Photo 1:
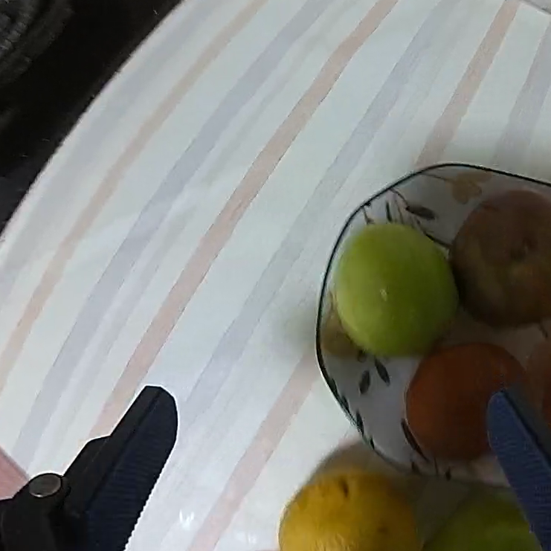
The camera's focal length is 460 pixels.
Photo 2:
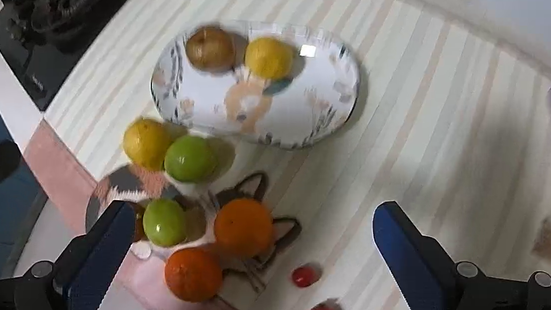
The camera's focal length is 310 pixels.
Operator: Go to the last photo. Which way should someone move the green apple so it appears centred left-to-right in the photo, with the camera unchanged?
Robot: Right.
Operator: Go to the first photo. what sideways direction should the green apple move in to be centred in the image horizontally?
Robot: Left.
